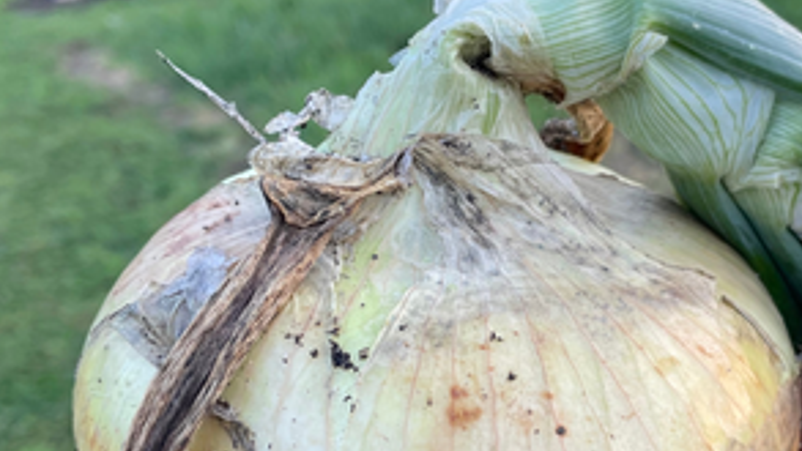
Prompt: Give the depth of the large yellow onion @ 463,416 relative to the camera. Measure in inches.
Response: 12.9 in

